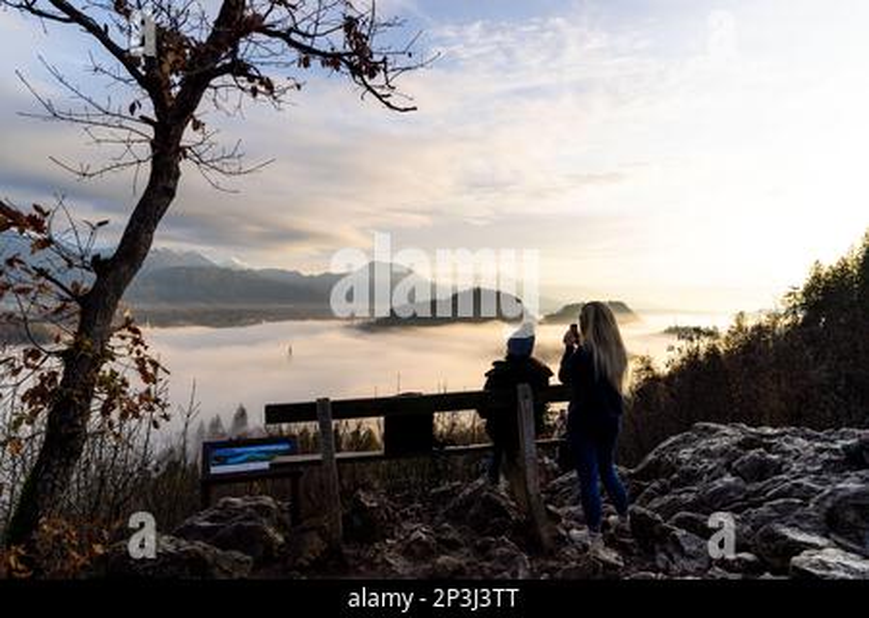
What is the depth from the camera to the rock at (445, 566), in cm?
598.8
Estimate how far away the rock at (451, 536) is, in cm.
677.3
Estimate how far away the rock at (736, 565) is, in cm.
616.8
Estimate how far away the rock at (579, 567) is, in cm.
593.6
